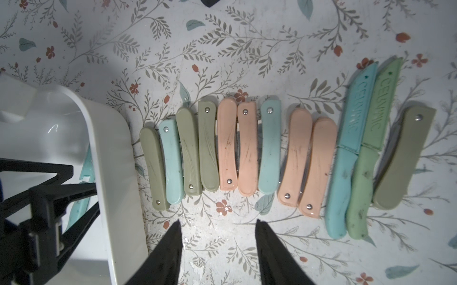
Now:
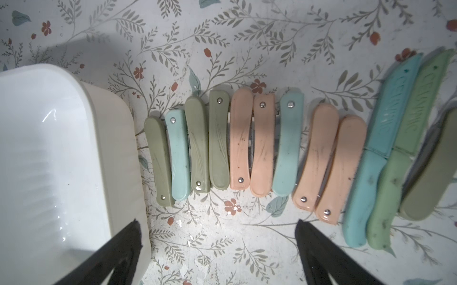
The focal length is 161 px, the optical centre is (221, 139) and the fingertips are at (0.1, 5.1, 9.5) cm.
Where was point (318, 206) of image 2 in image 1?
[300, 202]
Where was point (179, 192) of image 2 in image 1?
[173, 196]
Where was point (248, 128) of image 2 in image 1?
[234, 133]
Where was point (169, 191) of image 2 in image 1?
[164, 196]
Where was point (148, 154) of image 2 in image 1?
[144, 162]
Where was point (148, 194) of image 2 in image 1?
[145, 200]
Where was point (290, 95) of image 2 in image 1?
[269, 102]
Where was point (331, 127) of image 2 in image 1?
[306, 129]
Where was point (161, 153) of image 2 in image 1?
[156, 160]
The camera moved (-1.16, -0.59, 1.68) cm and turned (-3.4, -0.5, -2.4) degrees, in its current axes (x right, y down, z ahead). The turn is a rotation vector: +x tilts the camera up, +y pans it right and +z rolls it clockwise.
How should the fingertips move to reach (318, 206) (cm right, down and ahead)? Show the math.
In image 1: (300, 202)
Lens distortion: small
With the camera's turn undone = (300, 202) rotated by (3.4, 0.5, 2.4) degrees = (298, 195)
Disparity in x = 298 - 318 = -20 px
Pixels from centre = 298 - 221 = 77 px
Depth = (focal length × move right - pixels from centre × move ahead) / disparity = (161 × (-1.16) - 77 × 1.68) / (-20) = (-186.76 - 129.36) / (-20) = -316.12 / (-20) = 15.8 cm
Right of the camera ≈ 9.6 cm
Down from the camera ≈ 6.2 cm
From the fingertips = (right, down, depth) - fingertips = (9.6, 6.2, 15.8) - (0.1, 5.1, 9.5) = (9.5, 1.1, 6.3) cm
Would closing now pinch that exact spot? no
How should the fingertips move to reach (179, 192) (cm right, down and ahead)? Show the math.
In image 1: (173, 196)
Lens distortion: small
With the camera's turn undone = (173, 196) rotated by (3.4, 0.5, 2.4) degrees = (173, 183)
Disparity in y = 183 - 192 = -9 px, too small to triangulate
Estimated depth ≈ 18.2 cm
Right of the camera ≈ -4.7 cm
Down from the camera ≈ 5.6 cm
From the fingertips = (right, down, depth) - fingertips = (-4.7, 5.6, 18.2) - (0.1, 5.1, 9.5) = (-4.8, 0.5, 8.7) cm
Would closing now pinch that exact spot? no
